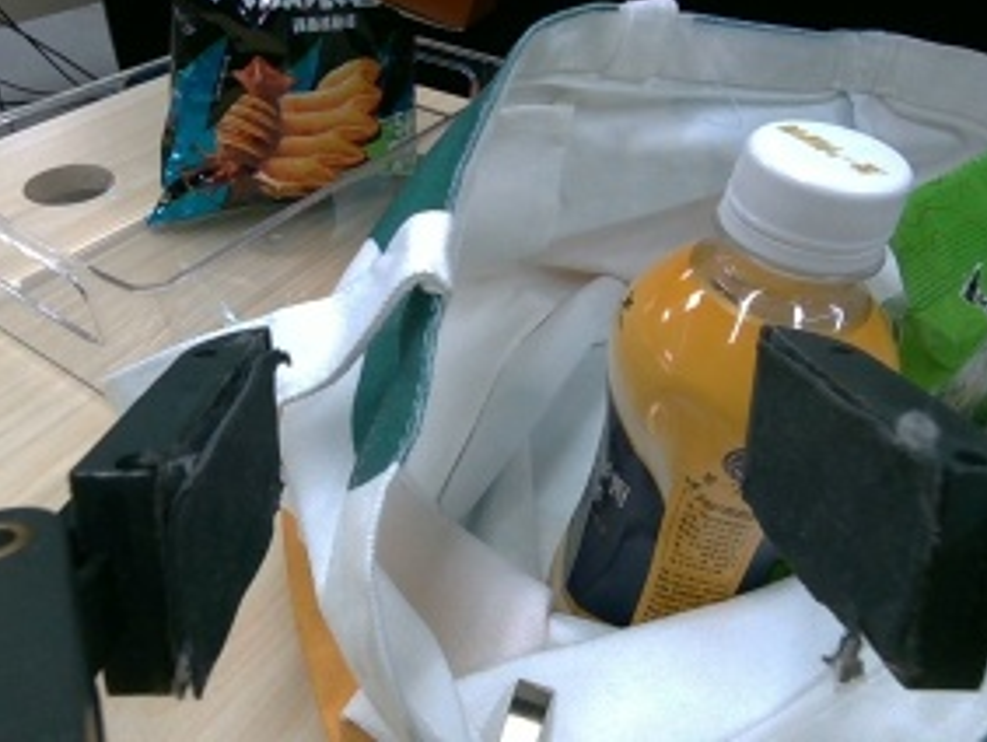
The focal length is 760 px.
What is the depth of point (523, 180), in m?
0.297
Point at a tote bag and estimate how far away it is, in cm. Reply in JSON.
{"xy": [610, 117], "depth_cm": 29.9}
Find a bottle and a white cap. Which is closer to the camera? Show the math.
Bottle: pixel (663, 551), depth ~ 18.1 cm
White cap: pixel (824, 180), depth ~ 12.9 cm
Comparison: 12.9 < 18.1
Answer: white cap
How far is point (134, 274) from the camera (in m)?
0.377
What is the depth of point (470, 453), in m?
0.285
